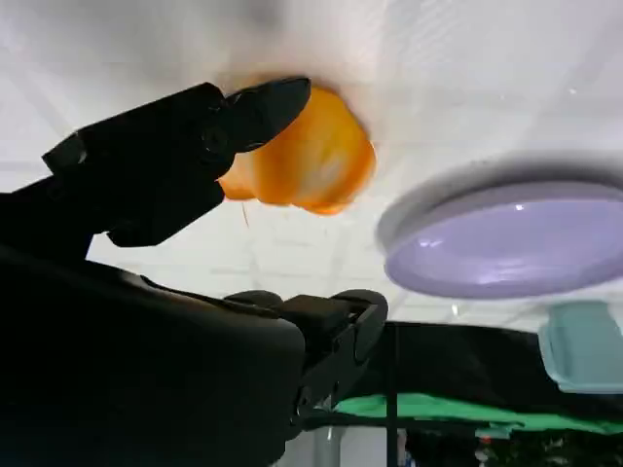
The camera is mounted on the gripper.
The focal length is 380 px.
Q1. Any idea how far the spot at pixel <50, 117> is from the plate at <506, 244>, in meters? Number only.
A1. 0.340

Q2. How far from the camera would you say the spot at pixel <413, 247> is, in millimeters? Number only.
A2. 315

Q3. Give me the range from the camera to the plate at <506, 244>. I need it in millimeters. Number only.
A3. 324

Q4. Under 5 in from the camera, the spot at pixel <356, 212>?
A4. no

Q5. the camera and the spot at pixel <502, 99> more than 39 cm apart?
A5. no

